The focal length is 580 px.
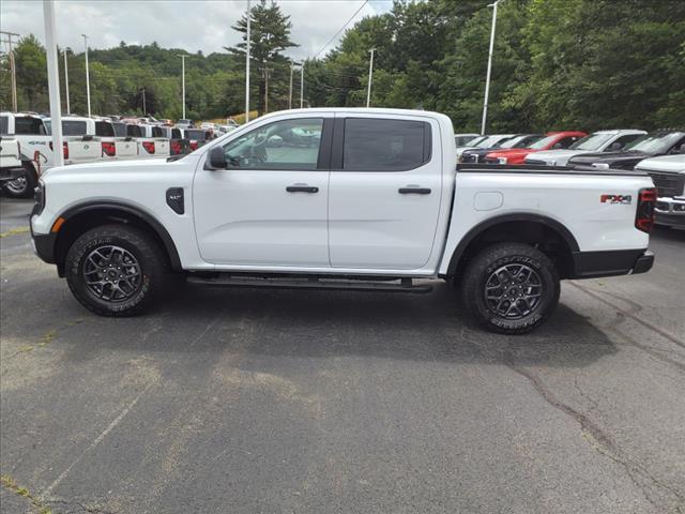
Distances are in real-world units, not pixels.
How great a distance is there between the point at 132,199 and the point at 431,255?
8.75 ft

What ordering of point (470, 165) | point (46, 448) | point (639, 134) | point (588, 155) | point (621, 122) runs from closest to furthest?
point (46, 448)
point (470, 165)
point (588, 155)
point (639, 134)
point (621, 122)

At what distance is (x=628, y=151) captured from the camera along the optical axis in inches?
481

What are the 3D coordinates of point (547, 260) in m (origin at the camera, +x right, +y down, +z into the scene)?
(1.75, 0.03, 4.93)

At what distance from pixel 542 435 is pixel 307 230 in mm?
2515

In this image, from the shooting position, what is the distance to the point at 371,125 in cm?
500

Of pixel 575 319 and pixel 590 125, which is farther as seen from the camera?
pixel 590 125

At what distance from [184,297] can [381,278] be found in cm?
223

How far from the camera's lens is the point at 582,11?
71.9 ft

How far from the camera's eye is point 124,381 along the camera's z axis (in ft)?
13.1

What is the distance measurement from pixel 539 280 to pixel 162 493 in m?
3.47

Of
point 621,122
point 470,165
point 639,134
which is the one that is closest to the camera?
point 470,165

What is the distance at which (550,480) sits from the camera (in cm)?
293

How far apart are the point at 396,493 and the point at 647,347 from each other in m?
3.11

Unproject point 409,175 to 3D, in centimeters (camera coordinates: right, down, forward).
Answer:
(57, -69, 488)

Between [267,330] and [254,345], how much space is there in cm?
38

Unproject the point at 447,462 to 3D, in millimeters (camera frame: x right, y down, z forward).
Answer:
(563, 1095, 3078)

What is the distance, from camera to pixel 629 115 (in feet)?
73.8

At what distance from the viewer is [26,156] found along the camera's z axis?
45.6 ft

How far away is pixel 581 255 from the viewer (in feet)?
16.1

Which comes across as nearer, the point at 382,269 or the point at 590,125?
the point at 382,269

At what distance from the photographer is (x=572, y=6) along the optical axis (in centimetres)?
2614

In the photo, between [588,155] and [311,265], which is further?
[588,155]
